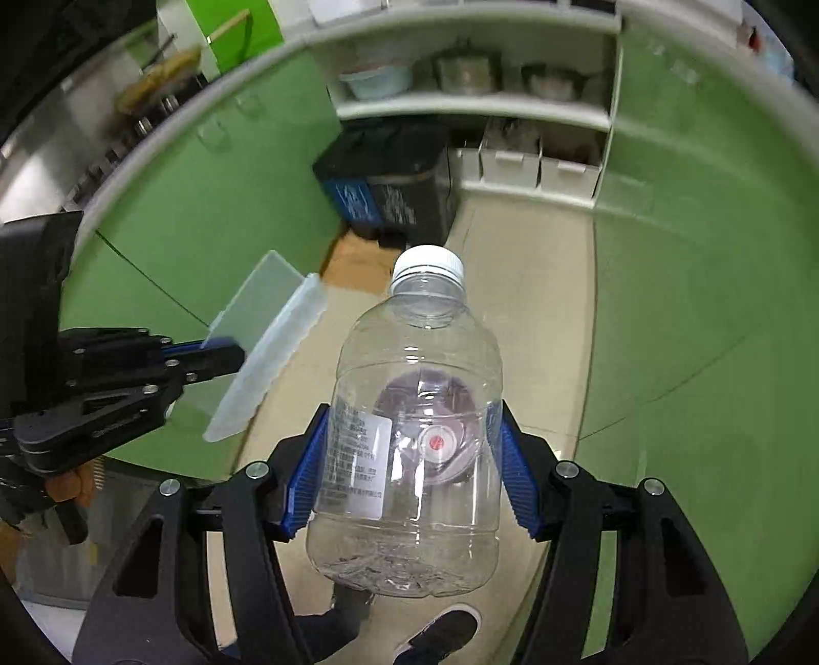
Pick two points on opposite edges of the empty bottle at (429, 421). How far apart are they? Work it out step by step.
True span: about 5.2 cm
Endpoints: (328, 417), (500, 425)
Apparent span = sqrt((500 - 328)^2 + (425 - 417)^2) = 172 px
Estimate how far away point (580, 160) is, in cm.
93.2
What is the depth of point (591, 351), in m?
0.781
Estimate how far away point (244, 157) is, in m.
0.636
